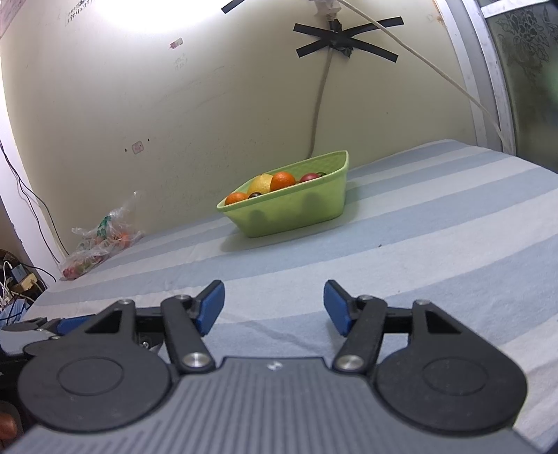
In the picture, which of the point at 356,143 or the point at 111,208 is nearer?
the point at 356,143

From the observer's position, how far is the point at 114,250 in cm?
57.5

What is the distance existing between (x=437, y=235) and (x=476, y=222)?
1.61 inches

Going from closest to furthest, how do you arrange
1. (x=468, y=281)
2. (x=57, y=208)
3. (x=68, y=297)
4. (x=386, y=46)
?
(x=468, y=281) → (x=386, y=46) → (x=68, y=297) → (x=57, y=208)

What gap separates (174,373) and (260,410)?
0.024m

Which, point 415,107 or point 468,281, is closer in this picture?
point 468,281

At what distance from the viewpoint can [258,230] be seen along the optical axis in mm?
320

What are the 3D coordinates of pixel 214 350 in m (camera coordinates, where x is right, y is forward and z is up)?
(-0.043, 0.169, -0.090)

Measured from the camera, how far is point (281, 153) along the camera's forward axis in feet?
1.654

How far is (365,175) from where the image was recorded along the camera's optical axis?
40.1cm

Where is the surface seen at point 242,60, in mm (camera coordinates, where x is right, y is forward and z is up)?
(-61, 432, 321)

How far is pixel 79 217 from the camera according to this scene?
2.130 feet

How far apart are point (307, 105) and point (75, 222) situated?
0.765 meters

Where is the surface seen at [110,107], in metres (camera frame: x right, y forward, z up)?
(-0.404, 0.498, 0.292)

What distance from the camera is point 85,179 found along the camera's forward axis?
59.1 centimetres

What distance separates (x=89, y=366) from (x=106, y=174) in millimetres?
687

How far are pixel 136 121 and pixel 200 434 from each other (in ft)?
2.066

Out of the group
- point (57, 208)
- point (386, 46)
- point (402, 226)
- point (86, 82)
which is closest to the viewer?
point (402, 226)

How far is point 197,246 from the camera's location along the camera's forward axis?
0.383 m

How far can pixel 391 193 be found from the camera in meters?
0.290

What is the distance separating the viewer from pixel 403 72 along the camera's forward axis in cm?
39.5

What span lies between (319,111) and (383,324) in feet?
1.513

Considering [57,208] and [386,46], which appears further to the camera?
[57,208]
